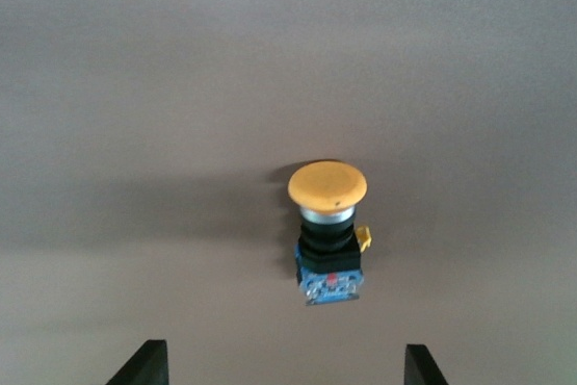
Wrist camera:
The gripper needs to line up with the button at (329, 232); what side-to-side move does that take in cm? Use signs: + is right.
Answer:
2
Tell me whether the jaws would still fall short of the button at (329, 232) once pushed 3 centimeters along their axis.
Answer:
yep
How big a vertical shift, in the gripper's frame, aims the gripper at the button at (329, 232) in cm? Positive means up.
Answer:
5
